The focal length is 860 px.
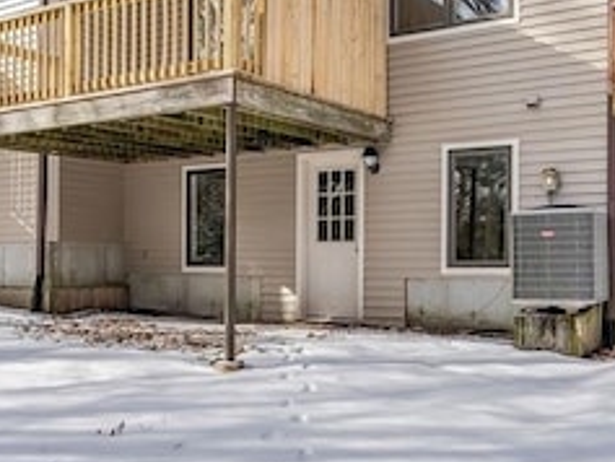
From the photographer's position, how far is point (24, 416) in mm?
5039

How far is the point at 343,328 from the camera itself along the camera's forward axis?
9.58 metres

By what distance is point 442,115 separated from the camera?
9.15 meters

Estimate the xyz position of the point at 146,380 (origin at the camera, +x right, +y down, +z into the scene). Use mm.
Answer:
(-1126, 1029, 6108)

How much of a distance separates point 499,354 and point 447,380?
156 cm

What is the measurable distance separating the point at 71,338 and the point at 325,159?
3556 millimetres

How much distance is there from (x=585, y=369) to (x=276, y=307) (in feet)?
14.7

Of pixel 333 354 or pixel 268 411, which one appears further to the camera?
pixel 333 354

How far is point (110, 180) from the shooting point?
1159 cm

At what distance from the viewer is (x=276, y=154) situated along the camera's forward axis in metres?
10.3

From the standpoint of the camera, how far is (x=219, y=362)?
6.80m

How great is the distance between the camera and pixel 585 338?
7.62 m

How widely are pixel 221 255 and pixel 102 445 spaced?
6344 mm

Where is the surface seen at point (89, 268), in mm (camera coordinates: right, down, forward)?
(-2841, 469, 11244)

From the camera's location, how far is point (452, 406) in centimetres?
532

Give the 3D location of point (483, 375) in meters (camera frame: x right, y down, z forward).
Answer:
(1.29, 1.04, 6.40)

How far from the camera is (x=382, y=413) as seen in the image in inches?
201

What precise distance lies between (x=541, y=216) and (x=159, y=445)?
4.87 metres

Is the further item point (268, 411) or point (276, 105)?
point (276, 105)

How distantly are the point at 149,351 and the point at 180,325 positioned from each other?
7.51 feet
